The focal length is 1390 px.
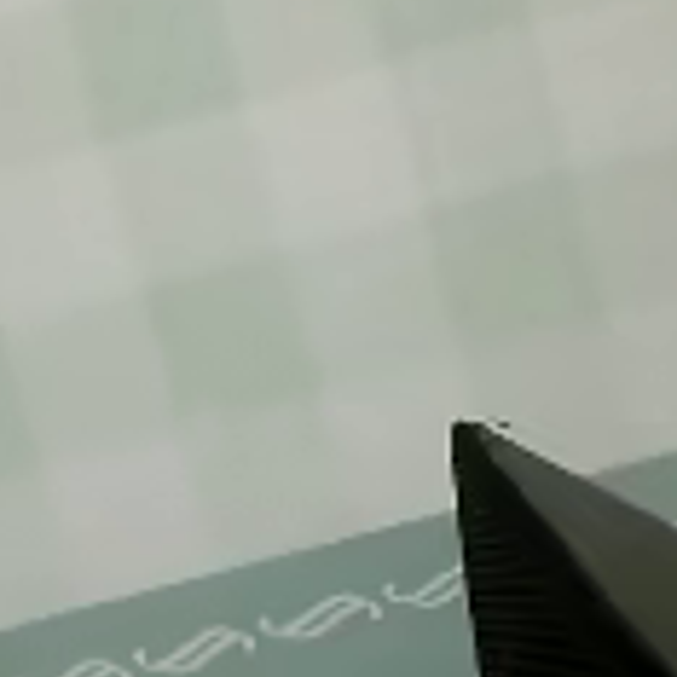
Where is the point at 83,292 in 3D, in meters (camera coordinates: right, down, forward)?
(-0.067, -0.012, 0.362)

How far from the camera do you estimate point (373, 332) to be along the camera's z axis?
367mm

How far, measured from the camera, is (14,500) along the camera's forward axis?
1.202 ft

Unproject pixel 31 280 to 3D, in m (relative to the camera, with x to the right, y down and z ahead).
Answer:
(-0.081, -0.015, 0.361)

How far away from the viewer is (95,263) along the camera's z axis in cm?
36.2

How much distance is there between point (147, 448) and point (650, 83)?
16.1 cm

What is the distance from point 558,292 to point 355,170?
0.201 ft

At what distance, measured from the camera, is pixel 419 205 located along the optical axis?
364 millimetres

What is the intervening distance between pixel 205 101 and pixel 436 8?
2.53 inches

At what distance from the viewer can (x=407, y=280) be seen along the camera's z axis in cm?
36.6

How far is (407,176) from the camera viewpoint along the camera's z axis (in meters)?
0.36

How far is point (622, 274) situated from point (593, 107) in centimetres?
4.4

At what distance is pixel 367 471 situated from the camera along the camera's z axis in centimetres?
37.0

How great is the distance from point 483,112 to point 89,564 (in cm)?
15.7

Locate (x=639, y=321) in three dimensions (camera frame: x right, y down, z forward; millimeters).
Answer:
(77, -5, 369)

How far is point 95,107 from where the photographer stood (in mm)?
358

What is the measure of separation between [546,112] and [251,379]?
4.05 inches

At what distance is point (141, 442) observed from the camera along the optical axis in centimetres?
36.7
